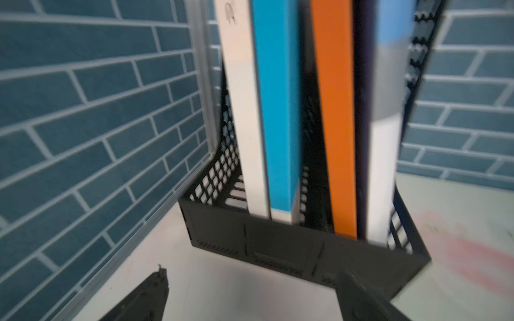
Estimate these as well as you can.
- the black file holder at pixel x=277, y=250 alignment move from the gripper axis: 0.03 metres right, 0.08 metres down
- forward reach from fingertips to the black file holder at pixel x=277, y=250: 0.08 metres
